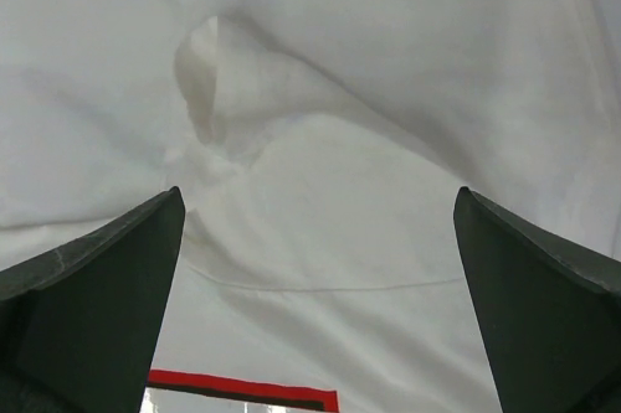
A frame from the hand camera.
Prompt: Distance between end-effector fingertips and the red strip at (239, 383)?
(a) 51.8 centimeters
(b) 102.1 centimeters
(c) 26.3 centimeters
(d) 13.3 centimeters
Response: (c) 26.3 centimeters

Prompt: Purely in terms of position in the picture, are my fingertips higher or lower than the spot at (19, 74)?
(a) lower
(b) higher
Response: (a) lower

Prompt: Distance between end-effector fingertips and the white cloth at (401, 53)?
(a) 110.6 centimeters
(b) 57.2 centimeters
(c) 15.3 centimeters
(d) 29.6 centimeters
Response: (c) 15.3 centimeters

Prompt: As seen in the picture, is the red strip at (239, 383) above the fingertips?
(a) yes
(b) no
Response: (b) no

